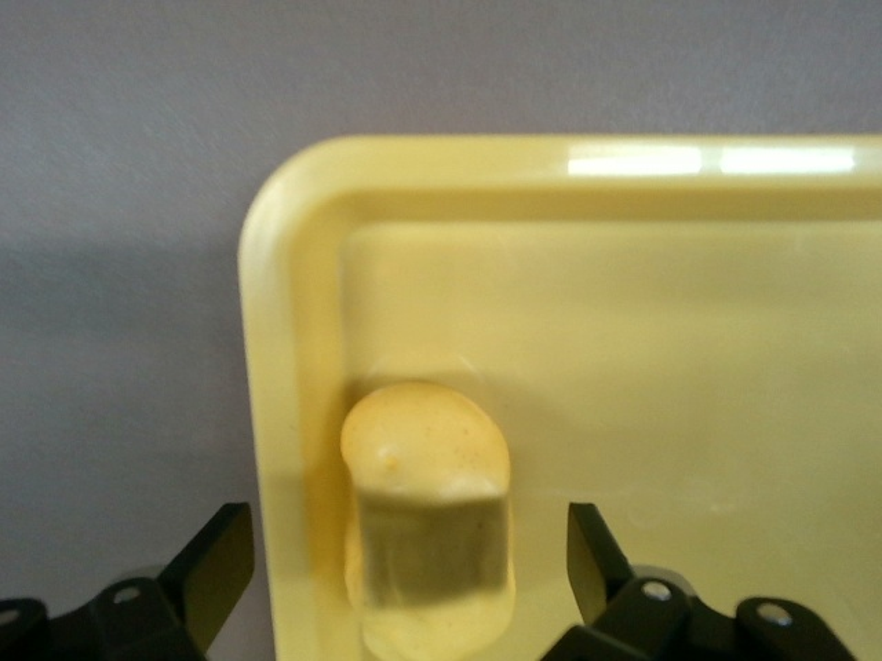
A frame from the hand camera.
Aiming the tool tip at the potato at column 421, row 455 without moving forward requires 0.3 cm to the right and 2.7 cm up.
